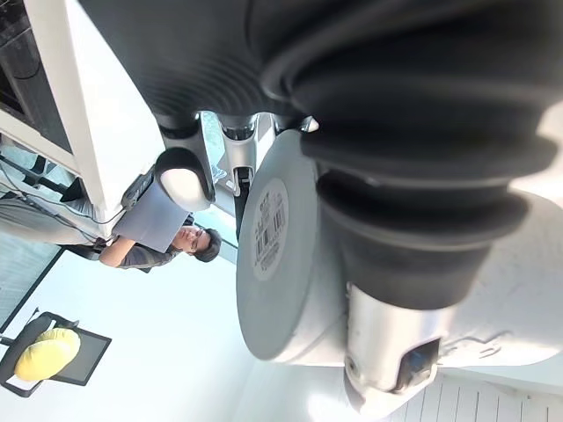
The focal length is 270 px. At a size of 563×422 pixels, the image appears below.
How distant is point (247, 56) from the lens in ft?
0.194

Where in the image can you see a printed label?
[270, 225]

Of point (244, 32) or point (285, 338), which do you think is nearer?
point (244, 32)

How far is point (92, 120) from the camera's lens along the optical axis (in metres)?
0.456

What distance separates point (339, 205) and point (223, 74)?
4.3 cm

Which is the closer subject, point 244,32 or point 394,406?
point 244,32

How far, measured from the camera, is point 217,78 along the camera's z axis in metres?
0.068

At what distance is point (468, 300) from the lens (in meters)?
0.097

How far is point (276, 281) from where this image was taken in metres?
0.108

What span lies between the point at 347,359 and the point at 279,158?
0.261 feet

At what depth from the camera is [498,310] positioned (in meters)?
0.103

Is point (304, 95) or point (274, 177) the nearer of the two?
point (304, 95)

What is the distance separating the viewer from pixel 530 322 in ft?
0.320

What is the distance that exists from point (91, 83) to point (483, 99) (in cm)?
49.4

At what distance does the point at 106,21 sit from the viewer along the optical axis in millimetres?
62

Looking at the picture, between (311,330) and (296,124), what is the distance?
83mm

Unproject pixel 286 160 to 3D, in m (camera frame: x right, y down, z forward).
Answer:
(-0.001, -0.024, 0.106)

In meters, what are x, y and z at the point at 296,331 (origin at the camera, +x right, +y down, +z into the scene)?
(0.002, 0.035, 0.084)
